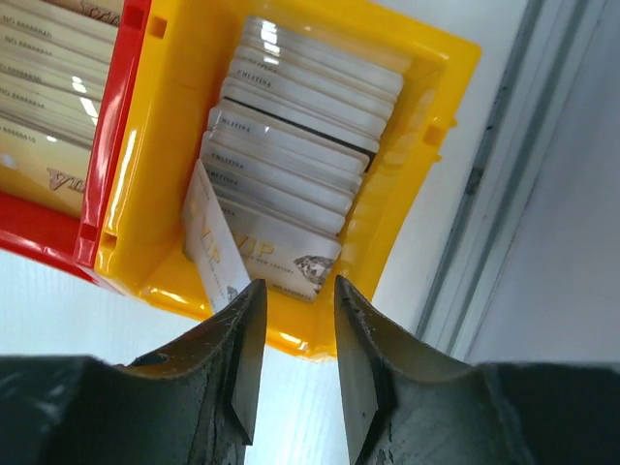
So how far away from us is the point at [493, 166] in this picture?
240 mm
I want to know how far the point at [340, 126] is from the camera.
196 mm
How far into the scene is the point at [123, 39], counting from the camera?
140 mm
